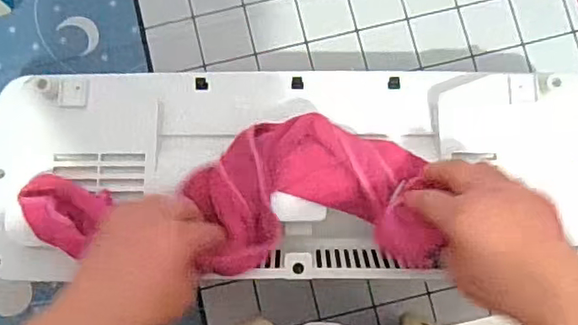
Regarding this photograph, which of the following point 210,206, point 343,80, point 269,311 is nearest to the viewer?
point 210,206

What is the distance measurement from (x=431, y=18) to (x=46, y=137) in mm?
413

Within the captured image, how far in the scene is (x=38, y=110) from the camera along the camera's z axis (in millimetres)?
491

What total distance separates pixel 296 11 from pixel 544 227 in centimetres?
34.7

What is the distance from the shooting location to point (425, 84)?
509 millimetres

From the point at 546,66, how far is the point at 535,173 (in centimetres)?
18.7

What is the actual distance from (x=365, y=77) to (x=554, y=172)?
18.5 centimetres

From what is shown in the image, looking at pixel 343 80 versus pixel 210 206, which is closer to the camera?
pixel 210 206

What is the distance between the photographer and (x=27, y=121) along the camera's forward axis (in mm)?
495

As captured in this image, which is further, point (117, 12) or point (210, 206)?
point (117, 12)

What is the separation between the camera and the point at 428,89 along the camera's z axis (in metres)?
0.507

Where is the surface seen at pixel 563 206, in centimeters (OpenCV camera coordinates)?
(23.3, 3.8, 47.4)

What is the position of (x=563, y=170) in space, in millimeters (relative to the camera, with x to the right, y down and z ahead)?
(237, 7, 483)

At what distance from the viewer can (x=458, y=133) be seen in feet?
1.614

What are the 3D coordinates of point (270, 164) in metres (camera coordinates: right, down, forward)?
(-0.015, 0.002, 0.474)

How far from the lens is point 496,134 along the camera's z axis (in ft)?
1.594

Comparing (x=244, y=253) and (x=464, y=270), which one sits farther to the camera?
(x=244, y=253)

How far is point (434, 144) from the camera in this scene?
493mm

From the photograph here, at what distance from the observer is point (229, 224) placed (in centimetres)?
46.7

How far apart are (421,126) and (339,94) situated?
0.081 meters

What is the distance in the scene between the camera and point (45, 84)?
1.578 feet

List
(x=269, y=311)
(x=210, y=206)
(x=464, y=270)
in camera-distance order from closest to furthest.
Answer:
(x=464, y=270)
(x=210, y=206)
(x=269, y=311)

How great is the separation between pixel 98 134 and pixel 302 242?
0.661ft
